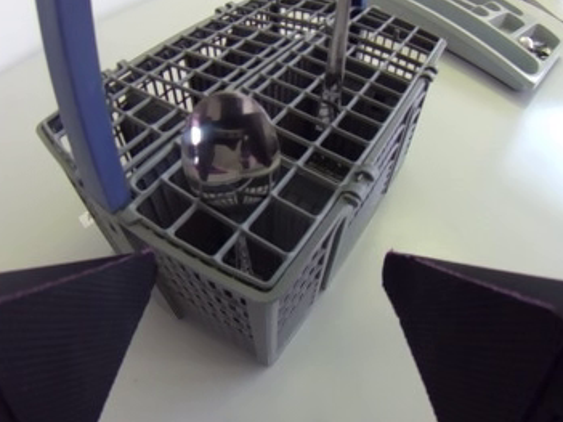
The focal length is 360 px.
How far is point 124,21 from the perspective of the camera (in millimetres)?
483

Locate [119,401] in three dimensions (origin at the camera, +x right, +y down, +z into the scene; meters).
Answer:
(-0.095, 0.118, 0.183)

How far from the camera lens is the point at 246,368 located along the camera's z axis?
0.202 m

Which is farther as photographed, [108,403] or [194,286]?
[108,403]

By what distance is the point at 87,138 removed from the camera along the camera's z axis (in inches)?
3.70

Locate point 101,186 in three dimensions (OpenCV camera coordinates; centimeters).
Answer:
(-5.9, -0.7, 10.9)

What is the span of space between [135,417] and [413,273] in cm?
18.0

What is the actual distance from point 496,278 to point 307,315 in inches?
6.40

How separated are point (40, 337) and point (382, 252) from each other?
0.229 meters

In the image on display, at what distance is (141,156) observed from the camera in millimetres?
135

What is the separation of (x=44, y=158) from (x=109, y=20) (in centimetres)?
32.9

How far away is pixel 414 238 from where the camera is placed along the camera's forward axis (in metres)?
0.259

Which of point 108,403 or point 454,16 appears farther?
point 454,16

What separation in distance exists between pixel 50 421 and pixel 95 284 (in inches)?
1.35

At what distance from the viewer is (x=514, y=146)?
0.324 metres

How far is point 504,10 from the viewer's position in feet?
1.545

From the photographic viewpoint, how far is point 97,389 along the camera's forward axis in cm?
7.3

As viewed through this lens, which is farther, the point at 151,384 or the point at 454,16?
the point at 454,16

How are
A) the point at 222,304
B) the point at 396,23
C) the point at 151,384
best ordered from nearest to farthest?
the point at 222,304
the point at 151,384
the point at 396,23

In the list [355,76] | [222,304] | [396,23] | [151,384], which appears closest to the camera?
[222,304]

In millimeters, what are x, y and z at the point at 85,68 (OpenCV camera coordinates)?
(-52, -37, 81)

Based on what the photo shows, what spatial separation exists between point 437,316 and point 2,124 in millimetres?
464

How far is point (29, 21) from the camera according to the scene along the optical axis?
40.7 centimetres
